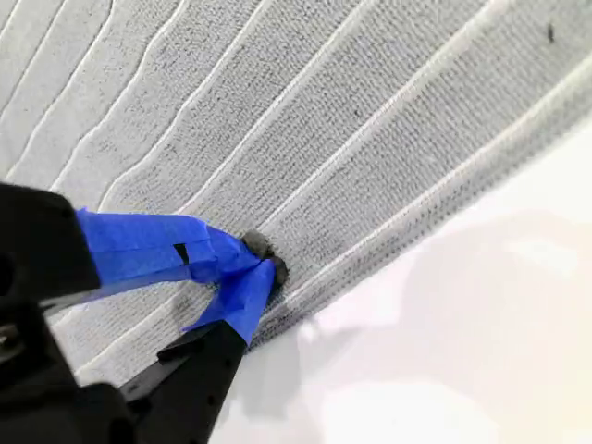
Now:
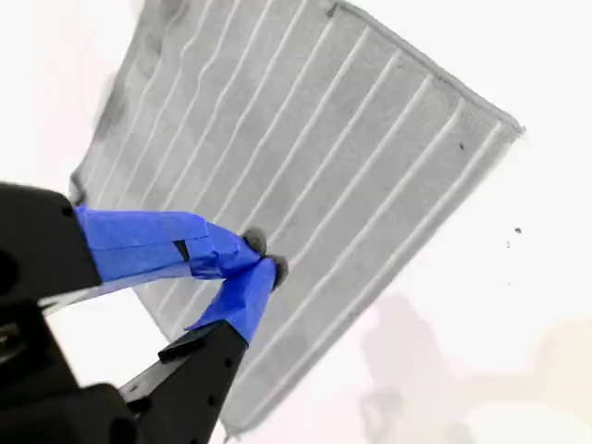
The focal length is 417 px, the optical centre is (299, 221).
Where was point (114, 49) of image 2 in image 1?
out of view
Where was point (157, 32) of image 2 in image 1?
out of view
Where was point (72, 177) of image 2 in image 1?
out of view
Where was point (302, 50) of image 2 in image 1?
out of view
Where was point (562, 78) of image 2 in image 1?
out of view
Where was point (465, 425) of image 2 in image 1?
out of view
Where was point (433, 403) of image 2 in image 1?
out of view
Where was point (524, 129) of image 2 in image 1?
out of view
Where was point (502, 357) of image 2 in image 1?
out of view
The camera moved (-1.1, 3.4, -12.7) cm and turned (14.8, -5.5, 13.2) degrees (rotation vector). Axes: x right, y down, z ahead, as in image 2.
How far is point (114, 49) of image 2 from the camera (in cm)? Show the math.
Same point in image 1: out of view, so can't triangulate
Estimated depth ≈ 34.4 cm
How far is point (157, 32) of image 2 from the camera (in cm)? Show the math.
Same point in image 1: out of view, so can't triangulate
Estimated depth ≈ 31.6 cm
